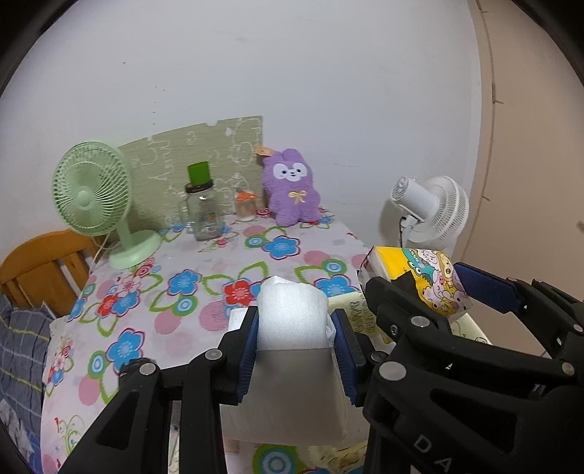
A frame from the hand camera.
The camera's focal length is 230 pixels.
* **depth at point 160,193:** 55 cm
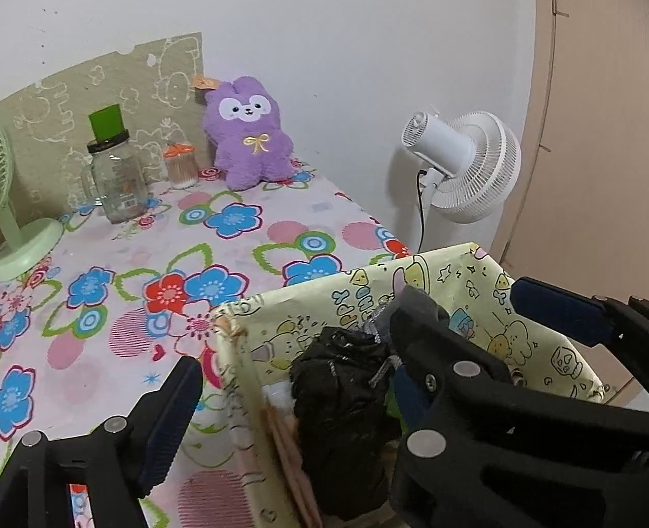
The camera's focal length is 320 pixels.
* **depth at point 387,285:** 21 cm
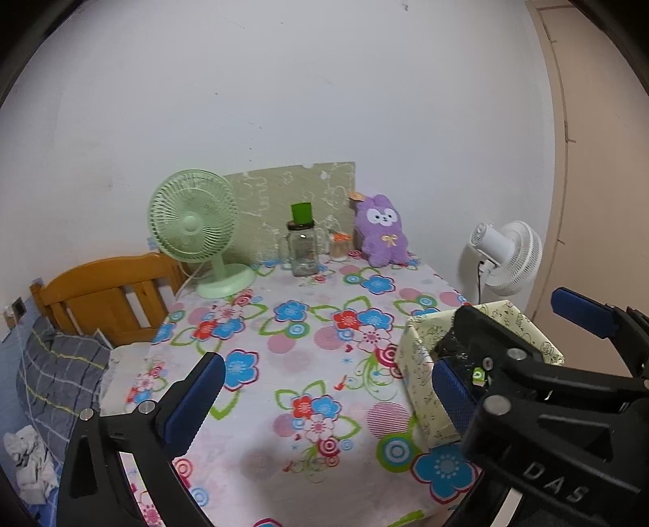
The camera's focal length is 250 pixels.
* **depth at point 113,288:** 65 cm
